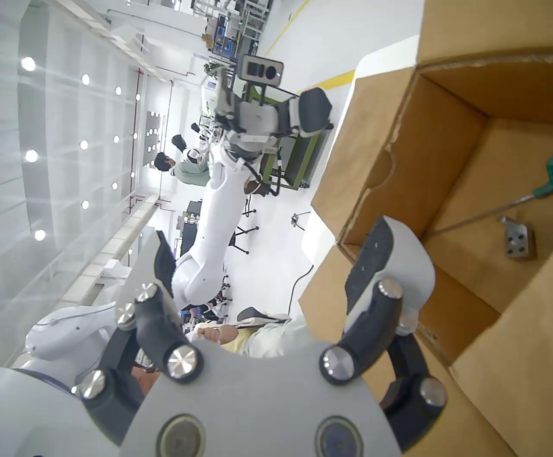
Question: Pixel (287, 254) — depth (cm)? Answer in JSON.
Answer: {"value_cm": 209.4}

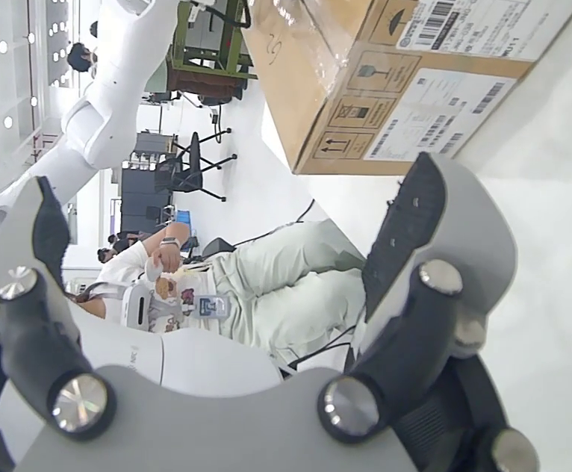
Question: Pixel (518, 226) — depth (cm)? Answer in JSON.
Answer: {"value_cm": 31.7}

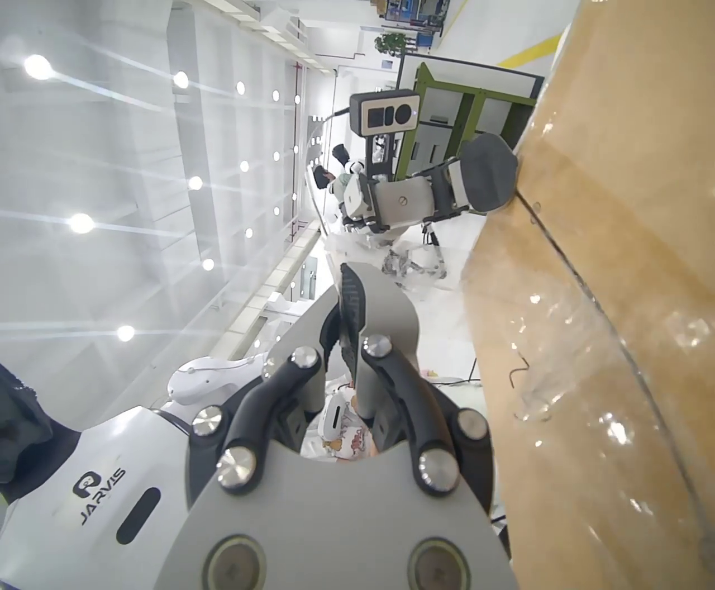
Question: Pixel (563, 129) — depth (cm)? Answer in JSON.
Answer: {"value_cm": 14.2}

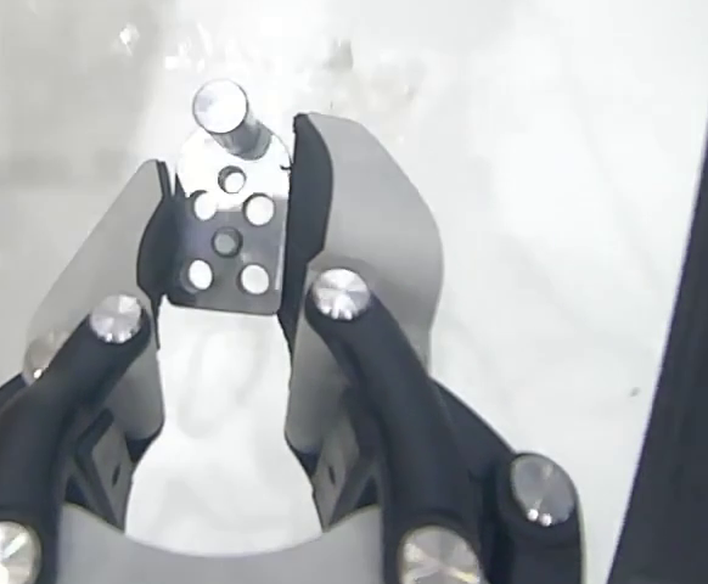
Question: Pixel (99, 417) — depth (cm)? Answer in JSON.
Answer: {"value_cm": 7.9}

